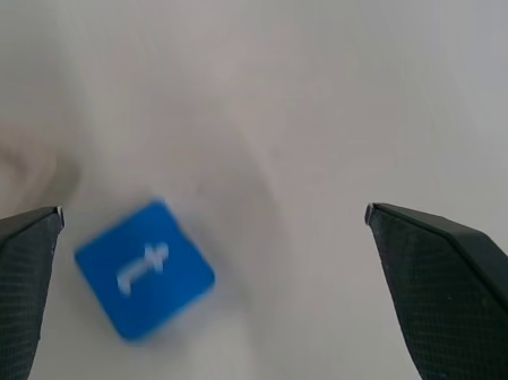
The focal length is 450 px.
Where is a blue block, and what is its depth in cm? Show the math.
Position in the image: (145, 271)
Edge pixels: (98, 300), (189, 240)
Span in pixels = √((189 − 98)² + (300 − 240)²) = 109 px
Real span ≈ 3.3 cm
Distance from the camera = focal length × real span ÷ span in pixels = 450 × 3.3 ÷ 109 = 13.6 cm
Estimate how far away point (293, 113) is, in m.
0.174
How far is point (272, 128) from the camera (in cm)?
17.1
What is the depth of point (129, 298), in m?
0.133
